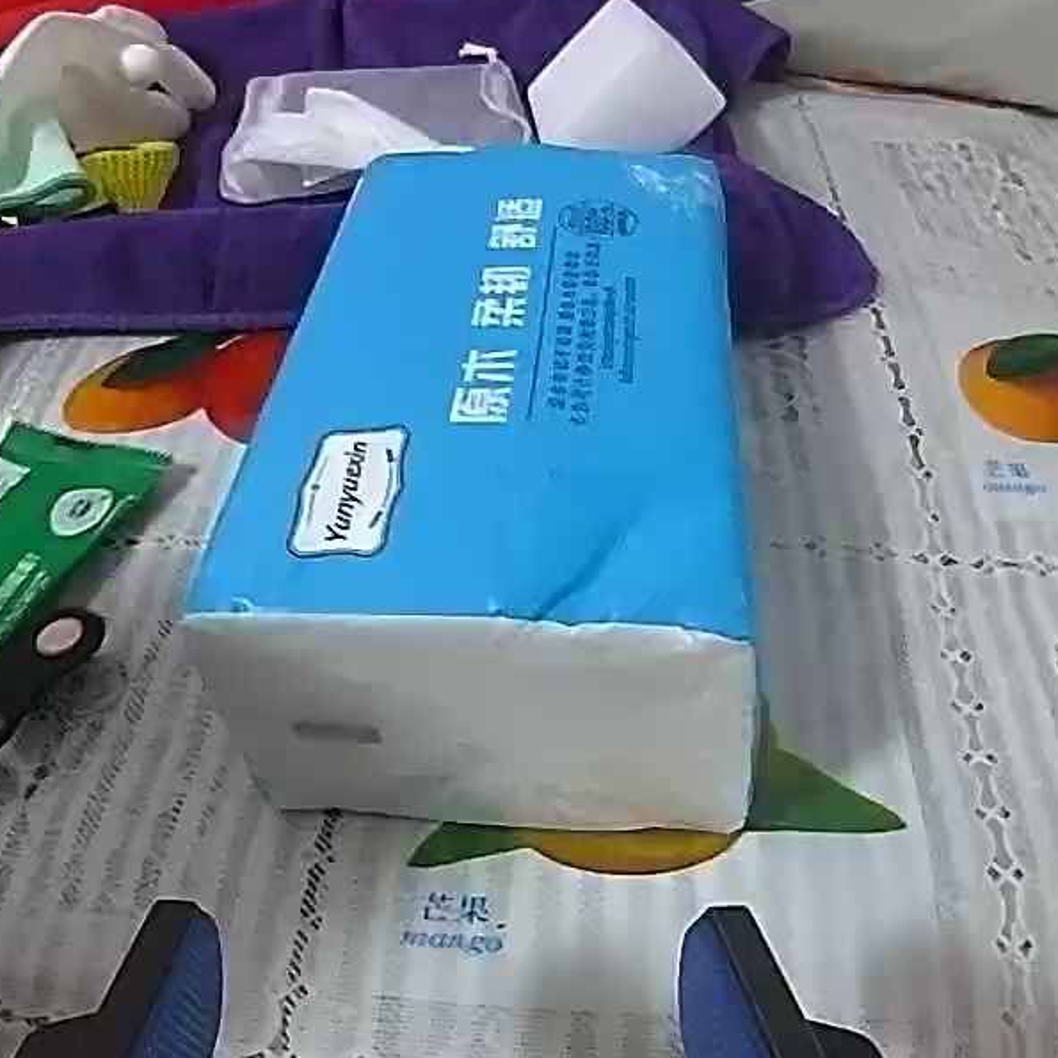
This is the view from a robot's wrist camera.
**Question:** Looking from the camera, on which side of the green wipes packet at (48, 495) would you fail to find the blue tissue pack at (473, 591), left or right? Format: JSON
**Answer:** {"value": "left"}

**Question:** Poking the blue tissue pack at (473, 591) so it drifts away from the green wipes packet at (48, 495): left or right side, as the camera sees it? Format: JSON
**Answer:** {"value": "left"}

